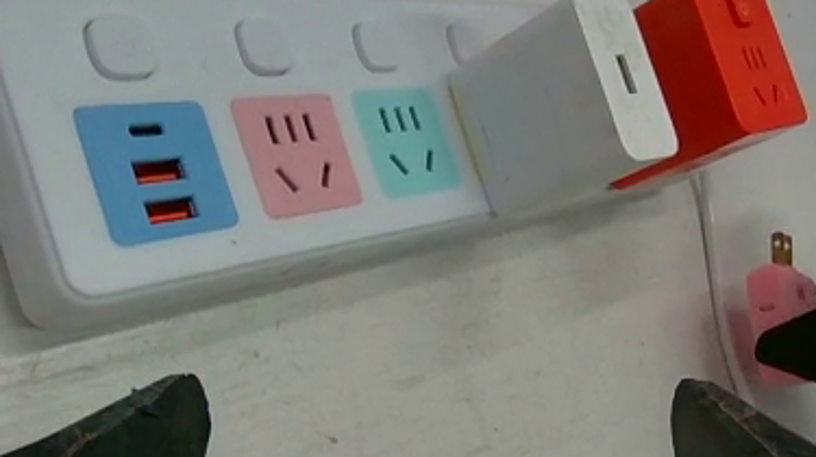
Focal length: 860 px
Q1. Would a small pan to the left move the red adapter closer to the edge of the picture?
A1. yes

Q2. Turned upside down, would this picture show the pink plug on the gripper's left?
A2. yes

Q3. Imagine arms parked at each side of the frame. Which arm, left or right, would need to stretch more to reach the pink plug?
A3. left

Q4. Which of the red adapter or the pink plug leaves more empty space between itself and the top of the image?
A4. the pink plug

